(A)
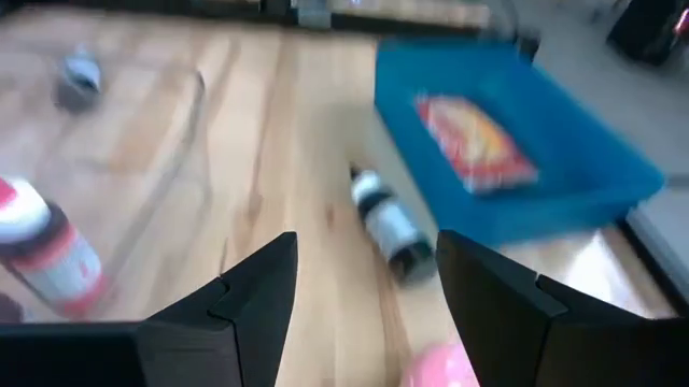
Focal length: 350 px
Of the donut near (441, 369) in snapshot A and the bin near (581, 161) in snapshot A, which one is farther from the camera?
the bin
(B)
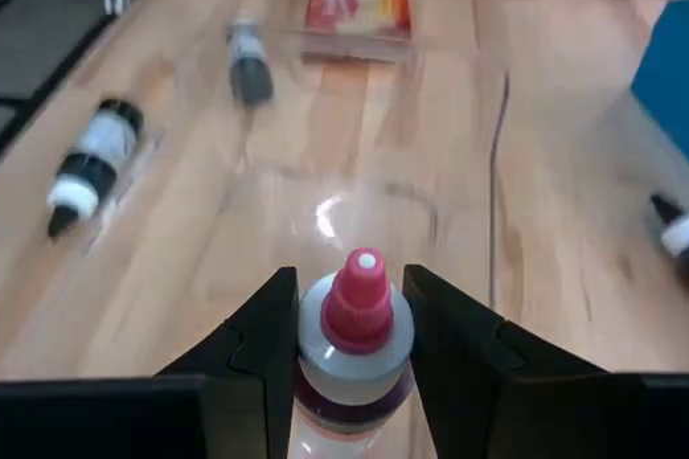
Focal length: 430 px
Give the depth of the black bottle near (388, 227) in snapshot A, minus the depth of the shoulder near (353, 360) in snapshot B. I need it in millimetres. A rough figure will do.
184 mm
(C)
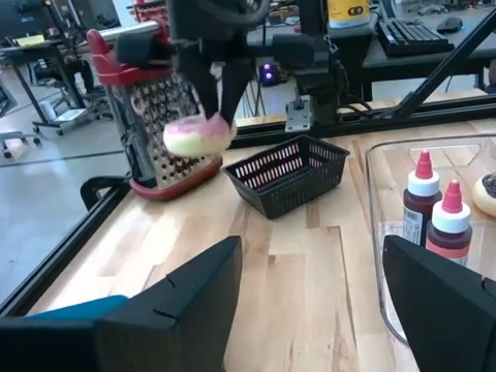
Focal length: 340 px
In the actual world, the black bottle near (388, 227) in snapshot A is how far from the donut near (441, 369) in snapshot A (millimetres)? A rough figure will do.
103 mm
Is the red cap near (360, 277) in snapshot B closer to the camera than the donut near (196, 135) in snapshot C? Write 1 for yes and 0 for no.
1
